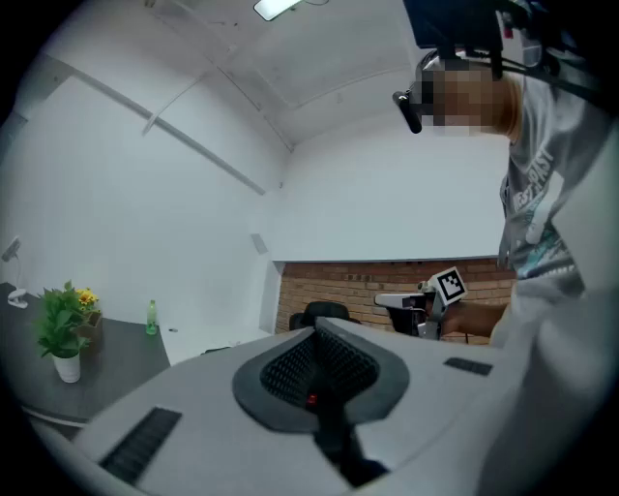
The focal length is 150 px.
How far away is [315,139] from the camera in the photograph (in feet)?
5.424

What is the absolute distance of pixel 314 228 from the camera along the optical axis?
1.216 meters

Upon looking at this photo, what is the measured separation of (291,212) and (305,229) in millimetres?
288

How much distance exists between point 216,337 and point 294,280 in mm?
810

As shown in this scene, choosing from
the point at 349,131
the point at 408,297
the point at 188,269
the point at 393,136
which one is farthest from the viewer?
the point at 349,131

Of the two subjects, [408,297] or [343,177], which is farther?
[343,177]

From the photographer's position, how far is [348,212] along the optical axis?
3.573 feet

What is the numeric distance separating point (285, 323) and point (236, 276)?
2.079 feet

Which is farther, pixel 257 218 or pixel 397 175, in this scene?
pixel 257 218

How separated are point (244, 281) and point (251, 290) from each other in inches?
4.97

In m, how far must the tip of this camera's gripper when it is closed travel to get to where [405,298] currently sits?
0.247

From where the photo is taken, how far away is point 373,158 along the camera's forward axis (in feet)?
3.618

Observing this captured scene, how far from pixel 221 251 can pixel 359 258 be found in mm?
1094

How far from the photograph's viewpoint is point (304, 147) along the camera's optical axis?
5.632ft

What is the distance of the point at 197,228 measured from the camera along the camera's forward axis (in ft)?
3.124

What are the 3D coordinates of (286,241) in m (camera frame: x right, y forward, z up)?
(-0.228, 1.345, 0.054)

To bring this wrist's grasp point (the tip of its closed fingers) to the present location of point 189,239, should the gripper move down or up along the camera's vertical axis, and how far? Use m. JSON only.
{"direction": "up", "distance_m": 0.111}

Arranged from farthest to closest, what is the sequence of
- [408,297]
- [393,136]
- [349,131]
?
[349,131]
[393,136]
[408,297]

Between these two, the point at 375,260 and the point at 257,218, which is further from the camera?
the point at 257,218

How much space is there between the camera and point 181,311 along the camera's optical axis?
0.794m

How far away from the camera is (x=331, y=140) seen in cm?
147.5

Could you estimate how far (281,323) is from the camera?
1.302m

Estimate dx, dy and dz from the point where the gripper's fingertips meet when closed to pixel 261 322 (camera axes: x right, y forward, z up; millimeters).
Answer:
(-467, 1117, -640)

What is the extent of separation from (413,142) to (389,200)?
0.643 meters

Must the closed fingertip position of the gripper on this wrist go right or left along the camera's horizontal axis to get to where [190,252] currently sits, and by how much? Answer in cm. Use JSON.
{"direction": "left", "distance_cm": 90.4}

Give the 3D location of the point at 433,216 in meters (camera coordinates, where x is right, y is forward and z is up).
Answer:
(0.775, 0.750, 0.196)

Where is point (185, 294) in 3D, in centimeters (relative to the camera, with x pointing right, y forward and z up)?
(-91.7, 83.8, -34.7)
